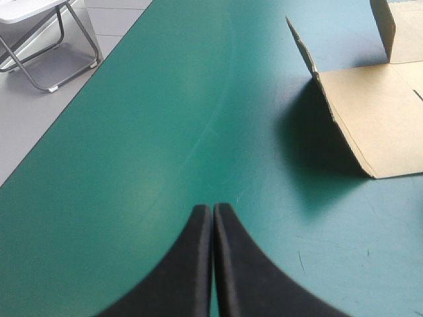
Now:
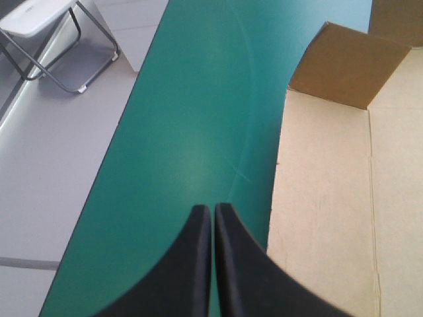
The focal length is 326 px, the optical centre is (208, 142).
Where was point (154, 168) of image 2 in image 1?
[124, 114]
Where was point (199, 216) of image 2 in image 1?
on the gripper
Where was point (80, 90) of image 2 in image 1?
[51, 89]
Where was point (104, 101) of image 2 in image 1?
hidden
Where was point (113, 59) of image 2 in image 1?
[91, 66]
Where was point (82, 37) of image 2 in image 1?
[64, 42]
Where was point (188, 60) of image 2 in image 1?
[174, 34]
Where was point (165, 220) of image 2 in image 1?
[127, 158]
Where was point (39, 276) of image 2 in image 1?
out of view
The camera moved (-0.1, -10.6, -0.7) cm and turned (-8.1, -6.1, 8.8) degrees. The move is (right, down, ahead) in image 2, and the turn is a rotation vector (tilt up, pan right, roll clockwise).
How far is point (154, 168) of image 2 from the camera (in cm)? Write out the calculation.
In image 1: (124, 114)
Lens distortion: small
Without the rotation = (124, 114) rotated by (8.1, 6.1, -8.8) degrees = (152, 79)
Disparity in y = 79 - 168 = -89 px
Pixels from centre = 79 - 142 = -63 px
Depth = (focal length * move down - pixels from centre * move ahead) / disparity = (326 * (-10.6) - (-63) * (-0.7)) / (-89) = (-3455.6 - 44.1) / (-89) = -3499.7 / (-89) = 39.3 cm
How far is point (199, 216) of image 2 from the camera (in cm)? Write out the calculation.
In image 1: it moves with the camera, so can't triangulate
Depth by eye: about 10.3 cm
